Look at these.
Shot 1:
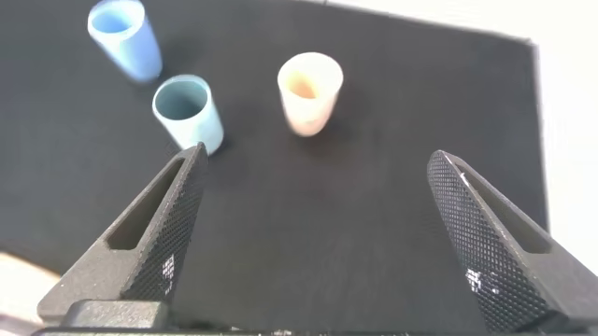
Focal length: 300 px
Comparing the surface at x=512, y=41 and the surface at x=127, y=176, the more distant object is the surface at x=512, y=41.
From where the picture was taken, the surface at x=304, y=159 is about 45.2 centimetres away.
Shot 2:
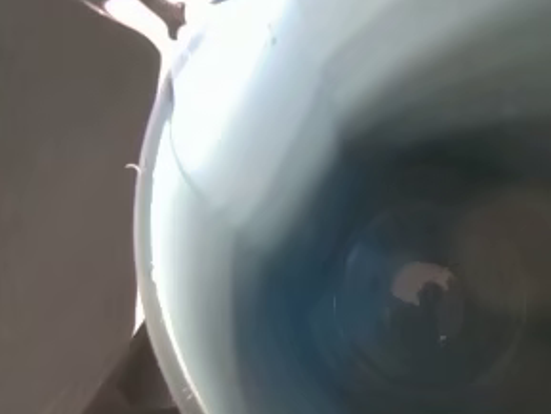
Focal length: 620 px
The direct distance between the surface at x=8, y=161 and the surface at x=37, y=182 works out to 2.0 centimetres.
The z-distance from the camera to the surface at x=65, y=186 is 34.0 centimetres.
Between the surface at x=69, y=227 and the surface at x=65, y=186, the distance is 2.3 centimetres.
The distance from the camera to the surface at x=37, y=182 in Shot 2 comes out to 33.0 centimetres.
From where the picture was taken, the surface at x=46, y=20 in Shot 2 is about 29.9 centimetres away.
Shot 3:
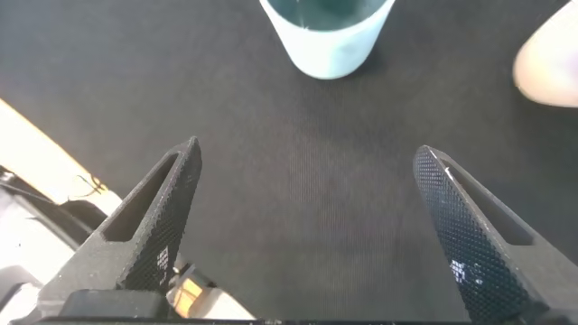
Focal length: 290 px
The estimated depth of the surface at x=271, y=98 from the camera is 23.8 centimetres.
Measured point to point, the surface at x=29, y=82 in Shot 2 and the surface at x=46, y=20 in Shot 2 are 2.9 centimetres apart.
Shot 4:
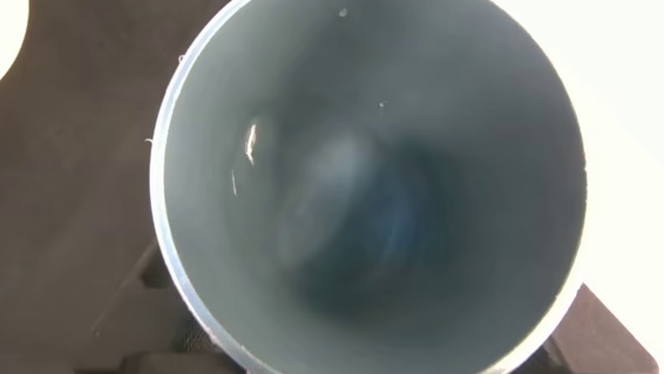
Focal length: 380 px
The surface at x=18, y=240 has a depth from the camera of 19.3 centimetres.
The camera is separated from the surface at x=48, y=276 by 20.7 centimetres.
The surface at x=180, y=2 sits 24.8 centimetres from the camera.
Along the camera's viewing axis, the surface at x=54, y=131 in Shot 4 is 20.0 centimetres out.
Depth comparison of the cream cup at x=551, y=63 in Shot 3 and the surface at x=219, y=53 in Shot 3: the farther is the surface at x=219, y=53 in Shot 3.
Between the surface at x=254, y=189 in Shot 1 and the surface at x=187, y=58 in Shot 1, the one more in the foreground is the surface at x=254, y=189 in Shot 1.
